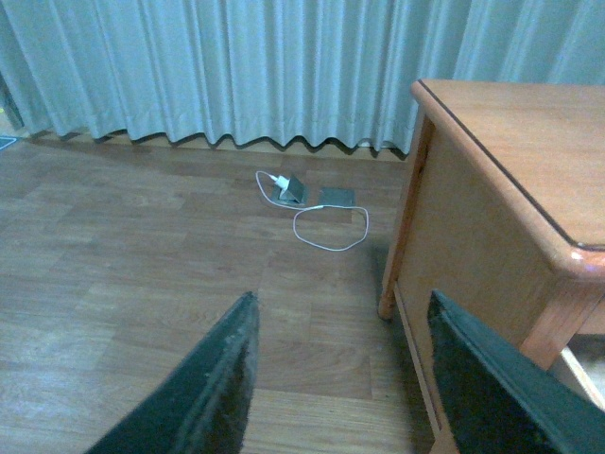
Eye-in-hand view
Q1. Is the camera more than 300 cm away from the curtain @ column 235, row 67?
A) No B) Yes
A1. A

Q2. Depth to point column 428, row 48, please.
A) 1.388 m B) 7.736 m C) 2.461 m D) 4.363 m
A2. A

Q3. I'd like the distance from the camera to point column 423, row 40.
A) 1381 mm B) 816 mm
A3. A

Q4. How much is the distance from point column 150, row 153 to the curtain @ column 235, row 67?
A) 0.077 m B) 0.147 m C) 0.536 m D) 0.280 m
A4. C

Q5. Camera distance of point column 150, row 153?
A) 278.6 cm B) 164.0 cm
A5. B

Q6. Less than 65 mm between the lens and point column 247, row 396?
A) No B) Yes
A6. A

